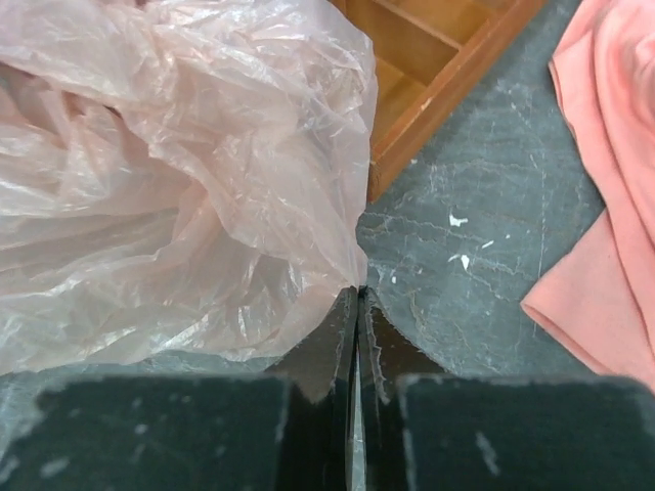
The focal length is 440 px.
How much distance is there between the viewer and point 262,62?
5.58 inches

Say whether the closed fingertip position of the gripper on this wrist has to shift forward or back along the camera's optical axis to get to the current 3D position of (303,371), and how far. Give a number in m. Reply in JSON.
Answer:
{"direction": "back", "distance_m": 0.070}

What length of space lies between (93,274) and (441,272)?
169mm

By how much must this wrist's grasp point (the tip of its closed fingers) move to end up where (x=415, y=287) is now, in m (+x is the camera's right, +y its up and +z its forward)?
(0.039, -0.006, 0.096)

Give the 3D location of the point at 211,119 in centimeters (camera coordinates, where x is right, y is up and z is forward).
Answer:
(-3.8, 4.1, 14.8)

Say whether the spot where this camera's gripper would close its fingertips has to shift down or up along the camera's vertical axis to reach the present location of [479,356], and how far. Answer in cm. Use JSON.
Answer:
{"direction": "down", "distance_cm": 4.2}

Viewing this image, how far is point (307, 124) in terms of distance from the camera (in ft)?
0.478

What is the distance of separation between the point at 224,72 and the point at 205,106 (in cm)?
1.4

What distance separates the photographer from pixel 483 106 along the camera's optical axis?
0.919 feet

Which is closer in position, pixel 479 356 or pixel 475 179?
pixel 479 356

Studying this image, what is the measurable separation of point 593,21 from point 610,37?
26mm

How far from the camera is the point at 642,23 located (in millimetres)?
251

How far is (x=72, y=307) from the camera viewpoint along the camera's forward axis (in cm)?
16.9

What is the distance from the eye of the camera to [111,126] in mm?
152

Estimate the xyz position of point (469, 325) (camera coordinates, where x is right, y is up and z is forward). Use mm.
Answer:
(78, -44, 236)

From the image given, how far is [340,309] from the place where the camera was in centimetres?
11.8

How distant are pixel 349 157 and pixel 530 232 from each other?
5.92 inches

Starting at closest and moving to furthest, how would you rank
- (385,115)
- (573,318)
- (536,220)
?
(573,318)
(536,220)
(385,115)

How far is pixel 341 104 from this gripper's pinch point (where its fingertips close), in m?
0.065

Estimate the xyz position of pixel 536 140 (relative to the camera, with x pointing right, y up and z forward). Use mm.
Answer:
(133, 66, 270)

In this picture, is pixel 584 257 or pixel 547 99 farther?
pixel 547 99

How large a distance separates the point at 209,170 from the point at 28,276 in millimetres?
78

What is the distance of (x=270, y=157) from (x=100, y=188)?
60 mm

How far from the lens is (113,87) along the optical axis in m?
0.140

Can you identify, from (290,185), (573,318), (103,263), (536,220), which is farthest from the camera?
(536,220)

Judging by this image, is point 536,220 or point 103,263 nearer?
point 103,263

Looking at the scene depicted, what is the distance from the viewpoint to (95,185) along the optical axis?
15.5cm
